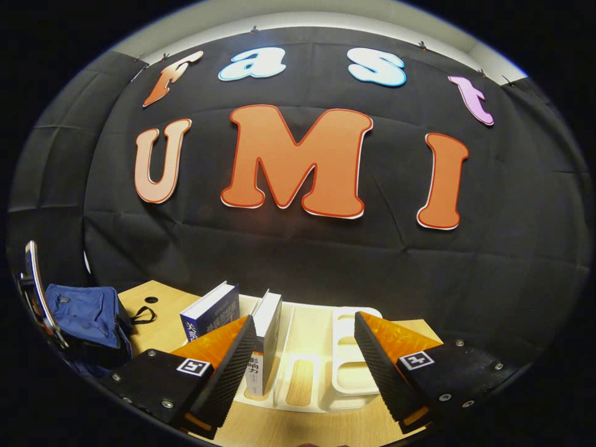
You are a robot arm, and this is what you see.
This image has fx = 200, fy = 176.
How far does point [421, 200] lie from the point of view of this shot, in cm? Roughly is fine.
39cm.
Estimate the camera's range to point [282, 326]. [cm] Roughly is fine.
35cm.
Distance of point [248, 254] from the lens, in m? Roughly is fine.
0.50m.
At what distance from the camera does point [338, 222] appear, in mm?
434mm.
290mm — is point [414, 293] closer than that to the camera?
No.
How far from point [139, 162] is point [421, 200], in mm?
834mm.
